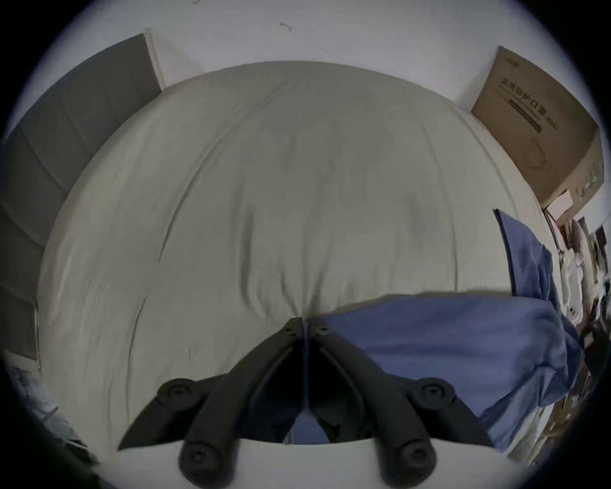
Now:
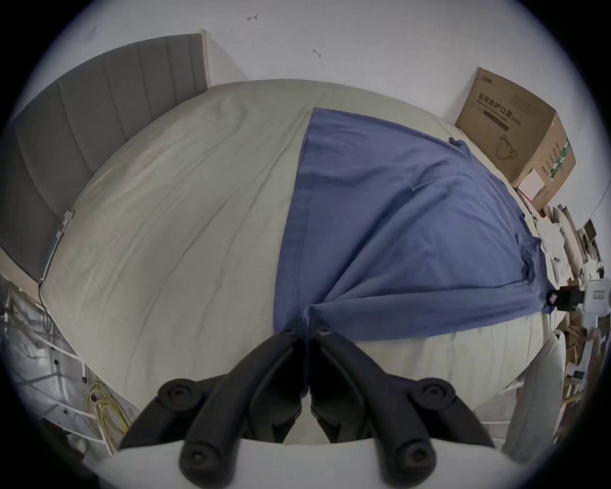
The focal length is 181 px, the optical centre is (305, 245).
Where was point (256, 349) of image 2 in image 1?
on the gripper
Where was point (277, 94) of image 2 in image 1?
[203, 100]
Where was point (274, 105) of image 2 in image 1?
[180, 132]
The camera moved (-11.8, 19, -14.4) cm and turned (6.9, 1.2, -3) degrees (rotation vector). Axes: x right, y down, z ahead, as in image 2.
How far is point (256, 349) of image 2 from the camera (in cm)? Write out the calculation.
In image 1: it moves with the camera, so can't triangulate
Estimated depth ≈ 7.3 cm
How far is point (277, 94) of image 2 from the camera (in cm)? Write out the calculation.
In image 1: (203, 100)
Lens distortion: too large to triangulate
Estimated depth ≈ 44.1 cm
